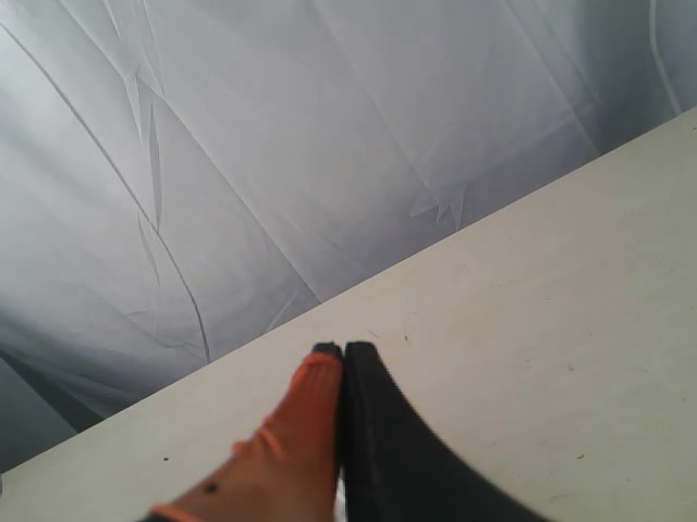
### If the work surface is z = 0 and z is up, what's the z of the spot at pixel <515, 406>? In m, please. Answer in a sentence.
It's 0.000 m up.

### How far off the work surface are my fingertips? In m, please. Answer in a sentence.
The tips are 0.223 m up.

